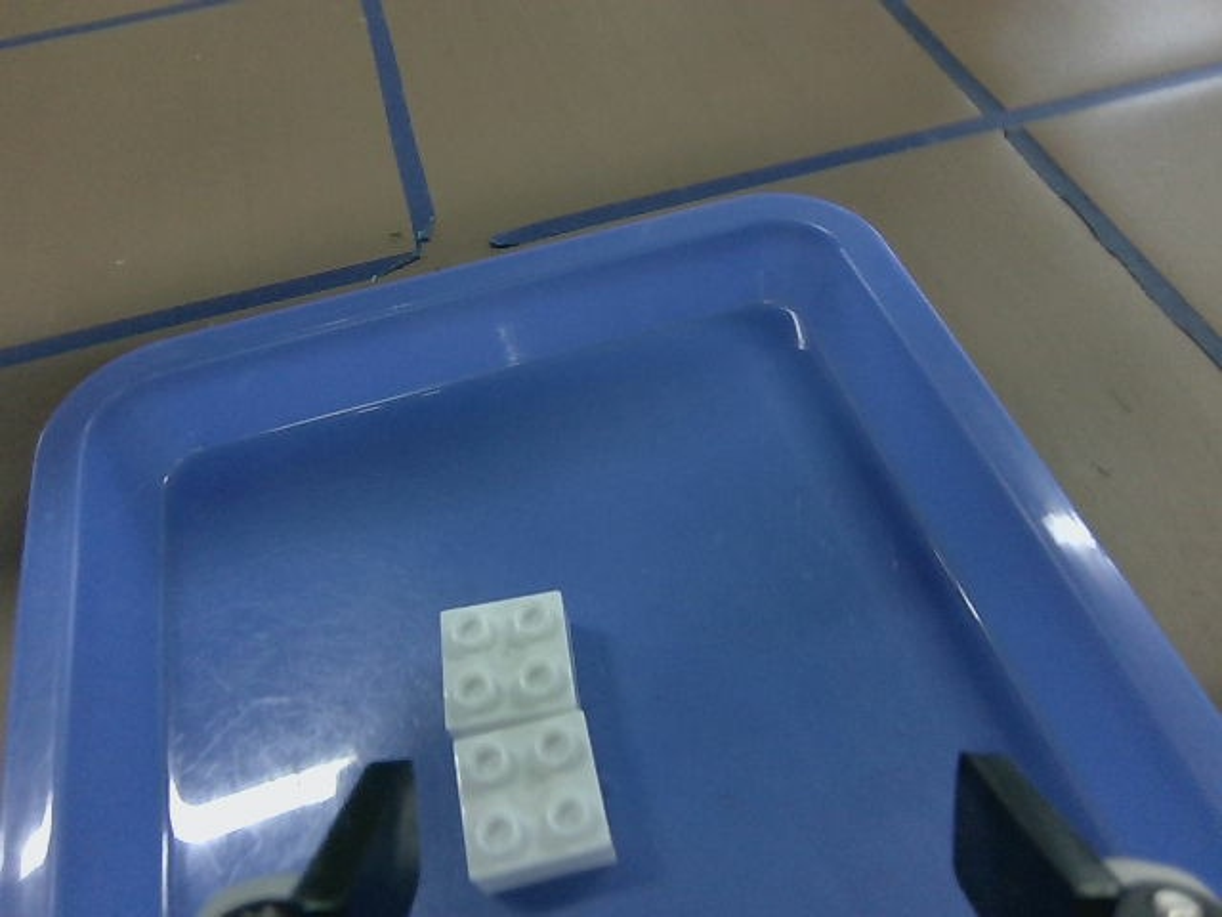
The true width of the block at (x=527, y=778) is 3.2 cm.
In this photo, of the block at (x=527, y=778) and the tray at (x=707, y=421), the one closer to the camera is the block.
